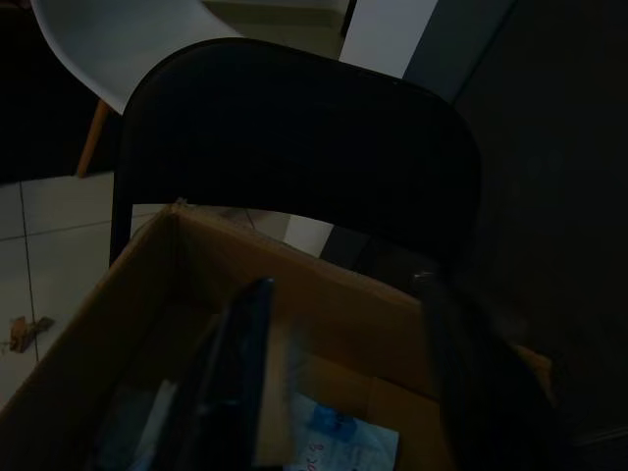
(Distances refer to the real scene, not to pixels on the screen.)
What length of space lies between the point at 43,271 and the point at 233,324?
95.9 cm

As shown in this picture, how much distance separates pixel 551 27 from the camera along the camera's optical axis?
0.45m

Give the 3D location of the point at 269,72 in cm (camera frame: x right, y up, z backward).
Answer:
(-4.5, 15.5, -39.0)

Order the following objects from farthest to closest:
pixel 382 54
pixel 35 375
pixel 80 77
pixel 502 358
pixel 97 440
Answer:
1. pixel 80 77
2. pixel 382 54
3. pixel 97 440
4. pixel 35 375
5. pixel 502 358

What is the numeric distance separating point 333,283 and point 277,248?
68 millimetres

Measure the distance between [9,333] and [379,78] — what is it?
0.83 m

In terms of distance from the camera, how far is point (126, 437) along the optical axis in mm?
368

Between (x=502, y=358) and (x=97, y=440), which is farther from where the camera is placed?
(x=97, y=440)

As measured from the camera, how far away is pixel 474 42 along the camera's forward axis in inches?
19.45

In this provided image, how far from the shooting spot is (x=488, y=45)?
0.51 meters

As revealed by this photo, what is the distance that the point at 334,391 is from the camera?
46.8 cm

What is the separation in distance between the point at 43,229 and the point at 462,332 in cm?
105.4

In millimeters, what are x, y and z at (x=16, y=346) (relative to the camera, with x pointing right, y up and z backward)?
(-571, -224, -756)

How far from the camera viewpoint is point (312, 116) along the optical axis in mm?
408

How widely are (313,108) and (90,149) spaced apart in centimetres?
75.4

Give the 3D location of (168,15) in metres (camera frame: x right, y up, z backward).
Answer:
(-0.329, 0.482, -0.888)

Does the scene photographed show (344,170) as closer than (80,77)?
Yes

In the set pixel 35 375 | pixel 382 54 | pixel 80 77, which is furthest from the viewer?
pixel 80 77

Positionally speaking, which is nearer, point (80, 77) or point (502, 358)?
point (502, 358)

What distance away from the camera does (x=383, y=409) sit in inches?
18.13

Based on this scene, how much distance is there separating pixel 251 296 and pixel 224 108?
1.119ft

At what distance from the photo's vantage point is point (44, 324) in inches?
31.12

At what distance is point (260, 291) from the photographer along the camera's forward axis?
0.09 m
